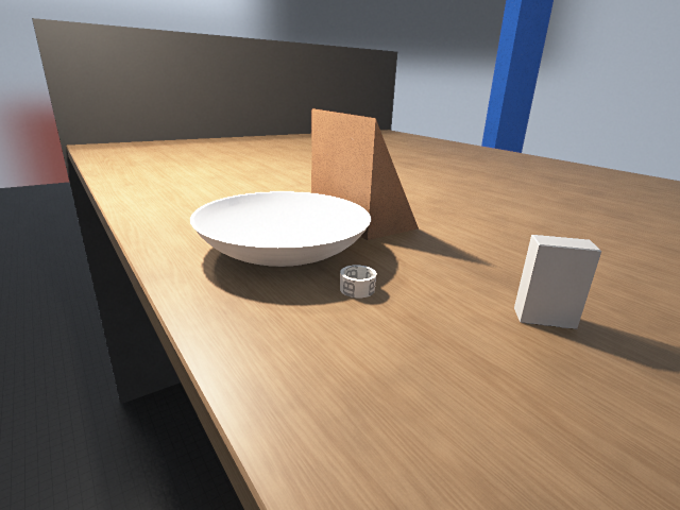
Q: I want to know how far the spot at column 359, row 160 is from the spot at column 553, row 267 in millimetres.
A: 245
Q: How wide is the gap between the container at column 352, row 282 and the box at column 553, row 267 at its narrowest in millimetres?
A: 121
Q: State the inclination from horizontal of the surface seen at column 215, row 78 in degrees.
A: 90
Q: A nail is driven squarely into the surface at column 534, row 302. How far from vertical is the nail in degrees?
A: 90
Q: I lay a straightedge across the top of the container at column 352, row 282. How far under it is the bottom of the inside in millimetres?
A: 13
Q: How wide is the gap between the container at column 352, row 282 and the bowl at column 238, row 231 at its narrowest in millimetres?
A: 19
